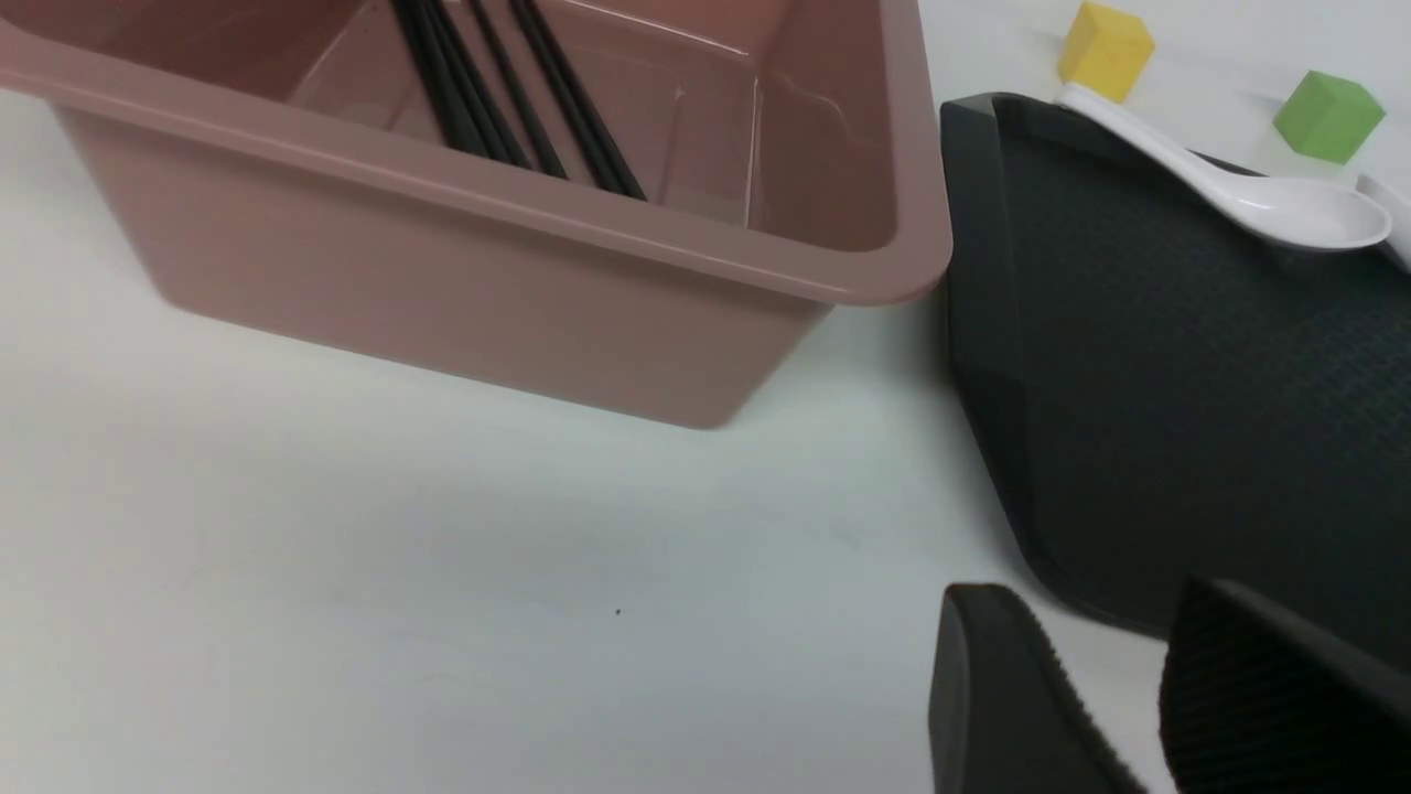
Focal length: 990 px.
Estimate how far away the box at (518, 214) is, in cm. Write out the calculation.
Actual span: about 19.8 cm
Endpoints: (114, 214), (947, 214)
Span in pixels = 947 - 114 = 833 px
Depth = focal length * actual span / span in pixels = 990 * 19.8 / 833 = 23.5 cm
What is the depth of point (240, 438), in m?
0.248
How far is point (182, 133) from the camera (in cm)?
19.6
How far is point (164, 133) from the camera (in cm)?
20.7
